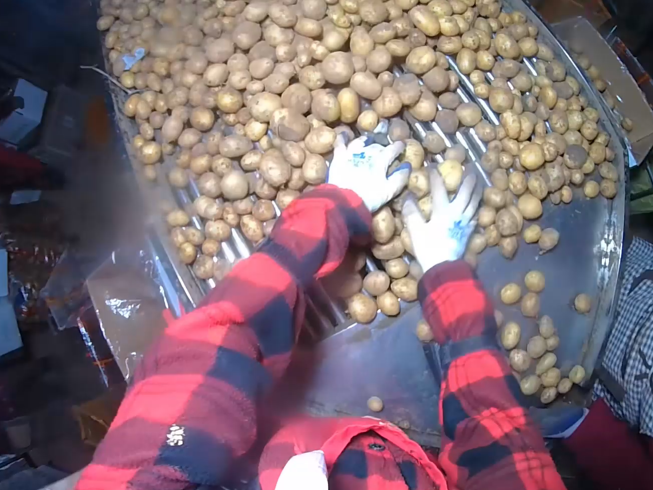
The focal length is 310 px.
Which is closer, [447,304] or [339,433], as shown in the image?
[339,433]

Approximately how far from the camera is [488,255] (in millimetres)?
509

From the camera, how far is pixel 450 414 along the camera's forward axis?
0.948 ft

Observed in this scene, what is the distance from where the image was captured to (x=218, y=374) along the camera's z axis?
0.205 m

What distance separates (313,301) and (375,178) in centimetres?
25.8

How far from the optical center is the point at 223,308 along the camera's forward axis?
0.254 meters

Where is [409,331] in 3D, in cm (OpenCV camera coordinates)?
(15.2, 16.0, 53.5)

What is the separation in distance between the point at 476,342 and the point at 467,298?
60 mm

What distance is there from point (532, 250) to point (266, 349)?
0.512 metres

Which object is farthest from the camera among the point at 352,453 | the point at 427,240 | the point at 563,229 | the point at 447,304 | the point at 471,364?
the point at 563,229

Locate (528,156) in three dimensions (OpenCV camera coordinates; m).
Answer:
(0.363, -0.154, 0.449)

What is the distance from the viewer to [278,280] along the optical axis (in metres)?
0.305

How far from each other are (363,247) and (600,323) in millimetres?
567

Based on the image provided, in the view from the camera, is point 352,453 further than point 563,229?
No

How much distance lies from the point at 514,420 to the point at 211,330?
1.003 ft

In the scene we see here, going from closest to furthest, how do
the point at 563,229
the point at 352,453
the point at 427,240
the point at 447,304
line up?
the point at 352,453
the point at 447,304
the point at 427,240
the point at 563,229

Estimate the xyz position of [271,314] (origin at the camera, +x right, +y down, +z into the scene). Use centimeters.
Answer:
(-5.1, 6.6, 28.2)

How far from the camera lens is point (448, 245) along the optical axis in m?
0.425

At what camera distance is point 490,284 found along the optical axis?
52.2 centimetres

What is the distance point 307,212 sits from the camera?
0.355 meters

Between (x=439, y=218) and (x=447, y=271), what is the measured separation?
3.48 inches

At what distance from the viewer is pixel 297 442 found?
0.761 feet

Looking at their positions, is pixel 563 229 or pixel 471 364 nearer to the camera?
pixel 471 364
